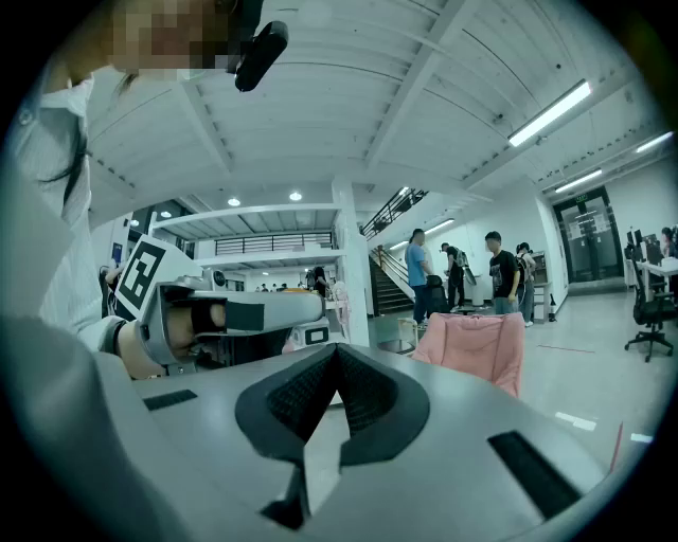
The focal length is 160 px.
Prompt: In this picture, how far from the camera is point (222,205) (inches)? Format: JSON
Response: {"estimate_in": 107.4}

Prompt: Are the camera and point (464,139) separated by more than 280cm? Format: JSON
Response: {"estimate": false}

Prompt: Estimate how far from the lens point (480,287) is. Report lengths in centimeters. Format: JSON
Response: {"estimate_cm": 299.1}

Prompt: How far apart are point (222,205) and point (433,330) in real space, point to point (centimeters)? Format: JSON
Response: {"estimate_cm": 391.7}

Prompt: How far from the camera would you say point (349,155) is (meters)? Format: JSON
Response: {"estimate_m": 1.895}

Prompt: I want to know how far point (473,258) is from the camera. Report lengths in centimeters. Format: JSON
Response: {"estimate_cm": 334.0}

